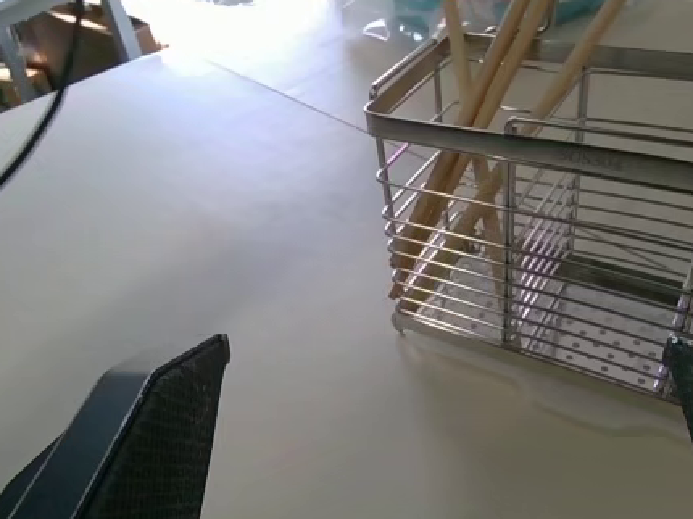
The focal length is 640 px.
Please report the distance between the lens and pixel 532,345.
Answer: approximately 328 millimetres
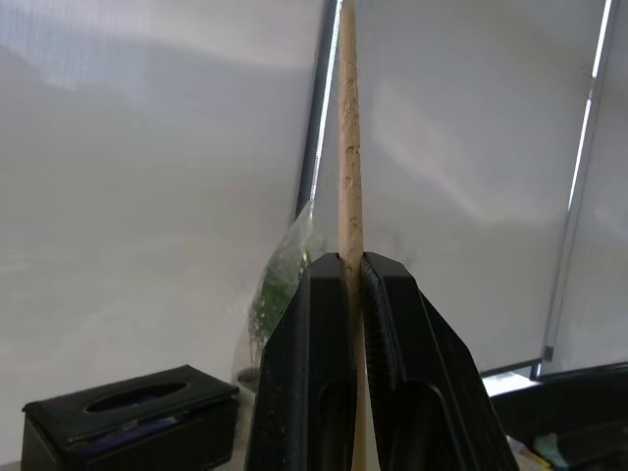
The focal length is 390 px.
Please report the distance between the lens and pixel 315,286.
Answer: approximately 76 millimetres
